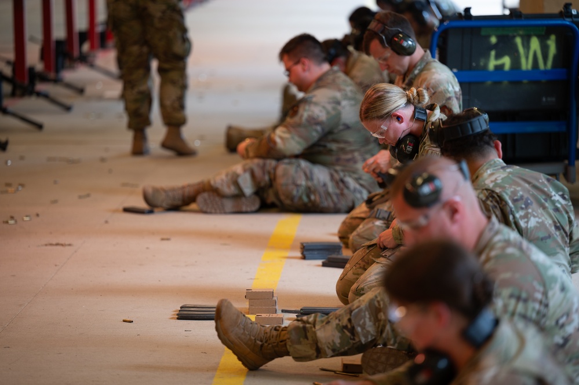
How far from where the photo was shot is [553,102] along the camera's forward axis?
13.2 metres

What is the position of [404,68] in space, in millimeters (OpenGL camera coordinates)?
(805, 870, -11234)

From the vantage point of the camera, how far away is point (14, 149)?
19578 mm

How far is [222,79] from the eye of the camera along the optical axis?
108 ft

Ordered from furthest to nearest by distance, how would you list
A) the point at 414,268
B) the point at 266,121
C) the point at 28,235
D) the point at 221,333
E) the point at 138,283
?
the point at 266,121, the point at 28,235, the point at 138,283, the point at 221,333, the point at 414,268

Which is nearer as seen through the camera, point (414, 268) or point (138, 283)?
point (414, 268)

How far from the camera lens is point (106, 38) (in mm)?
41906

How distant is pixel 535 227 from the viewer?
22.5 ft

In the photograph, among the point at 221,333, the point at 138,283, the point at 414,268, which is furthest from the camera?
the point at 138,283

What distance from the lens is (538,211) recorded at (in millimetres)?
6934

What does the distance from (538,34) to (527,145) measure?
1.02 m

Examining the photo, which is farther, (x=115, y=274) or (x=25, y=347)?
(x=115, y=274)

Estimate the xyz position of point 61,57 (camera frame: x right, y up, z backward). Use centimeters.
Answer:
(-429, 256, -3033)

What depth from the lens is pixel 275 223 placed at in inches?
530

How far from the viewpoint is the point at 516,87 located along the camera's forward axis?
13094 mm

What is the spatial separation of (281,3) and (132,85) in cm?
5609

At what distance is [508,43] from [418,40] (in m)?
3.86

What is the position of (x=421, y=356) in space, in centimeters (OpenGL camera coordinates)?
(40, -50, -493)

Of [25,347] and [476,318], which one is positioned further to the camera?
[25,347]

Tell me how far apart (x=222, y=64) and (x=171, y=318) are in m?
28.4

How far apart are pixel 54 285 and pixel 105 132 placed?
12237 millimetres

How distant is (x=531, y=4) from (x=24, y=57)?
11.7 metres

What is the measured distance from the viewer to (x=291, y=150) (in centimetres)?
1320
